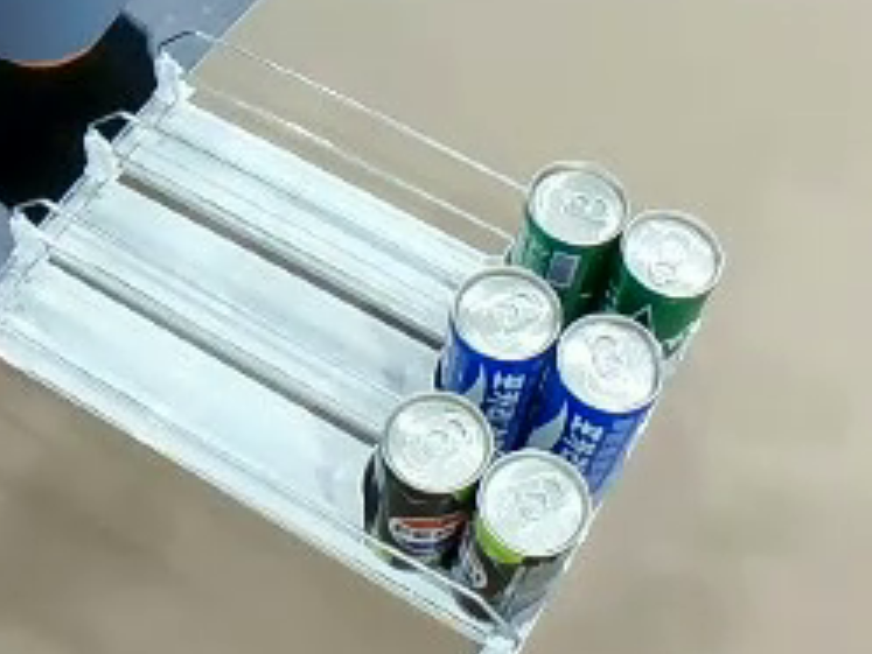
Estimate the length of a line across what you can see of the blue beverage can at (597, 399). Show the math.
Actual span: about 4.9 cm
Endpoints: (548, 383), (647, 417)
Span in the image = sqrt((647 - 548)^2 + (417 - 383)^2) = 105 px
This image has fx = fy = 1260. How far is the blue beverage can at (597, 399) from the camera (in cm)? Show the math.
Distance from the camera = focal length * actual span / span in the image = 1260 * 4.9 / 105 = 58.8 cm
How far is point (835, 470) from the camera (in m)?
0.698
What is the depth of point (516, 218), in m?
0.772
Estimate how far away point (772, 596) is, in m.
0.665
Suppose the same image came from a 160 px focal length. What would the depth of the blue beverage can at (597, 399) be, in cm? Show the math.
Distance from the camera = focal length * actual span / span in the image = 160 * 4.9 / 105 = 7.5 cm
